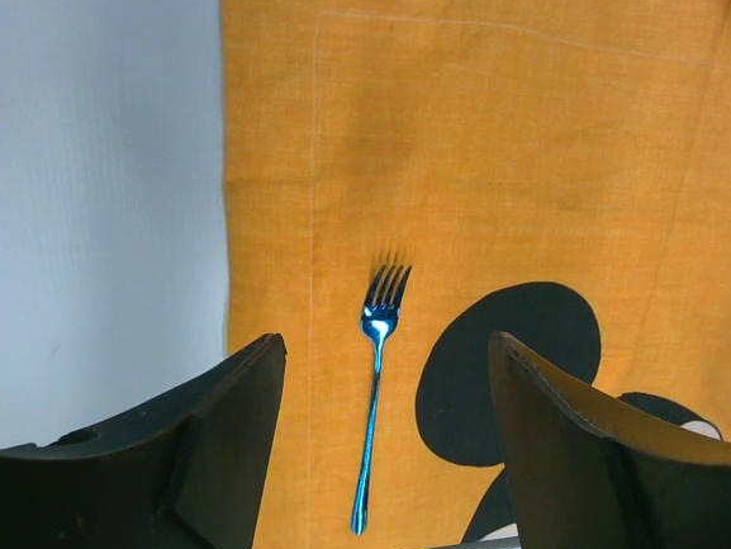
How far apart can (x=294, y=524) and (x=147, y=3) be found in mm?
321

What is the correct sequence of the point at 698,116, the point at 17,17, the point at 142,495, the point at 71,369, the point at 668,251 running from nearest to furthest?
1. the point at 142,495
2. the point at 17,17
3. the point at 71,369
4. the point at 698,116
5. the point at 668,251

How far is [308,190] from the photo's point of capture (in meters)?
0.27

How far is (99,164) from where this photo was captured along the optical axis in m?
0.24

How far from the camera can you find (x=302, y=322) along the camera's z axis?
28.9cm

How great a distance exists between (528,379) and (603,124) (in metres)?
0.24

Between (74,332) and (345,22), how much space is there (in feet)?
0.70

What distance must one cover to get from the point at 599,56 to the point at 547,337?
0.583 ft

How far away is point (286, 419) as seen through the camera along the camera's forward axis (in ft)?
1.02

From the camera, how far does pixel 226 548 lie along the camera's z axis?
0.10 meters

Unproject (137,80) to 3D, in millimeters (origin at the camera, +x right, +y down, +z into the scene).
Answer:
(-107, -91, 235)

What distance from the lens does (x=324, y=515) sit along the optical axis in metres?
0.34

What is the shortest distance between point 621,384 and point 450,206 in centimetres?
20.6

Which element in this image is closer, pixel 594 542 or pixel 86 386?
pixel 594 542

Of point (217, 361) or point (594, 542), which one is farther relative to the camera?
point (217, 361)

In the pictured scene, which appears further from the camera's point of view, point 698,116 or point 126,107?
point 698,116

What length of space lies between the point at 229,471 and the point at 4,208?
0.22 meters

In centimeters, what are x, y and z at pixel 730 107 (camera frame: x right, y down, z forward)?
(23.4, -10.7, 30.8)

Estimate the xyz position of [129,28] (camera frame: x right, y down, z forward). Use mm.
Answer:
(-107, -112, 228)

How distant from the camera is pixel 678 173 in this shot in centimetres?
31.4

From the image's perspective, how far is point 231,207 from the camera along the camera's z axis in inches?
10.33

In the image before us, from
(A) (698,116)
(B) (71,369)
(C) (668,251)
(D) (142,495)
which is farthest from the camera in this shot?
(C) (668,251)

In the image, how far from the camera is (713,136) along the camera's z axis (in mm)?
312
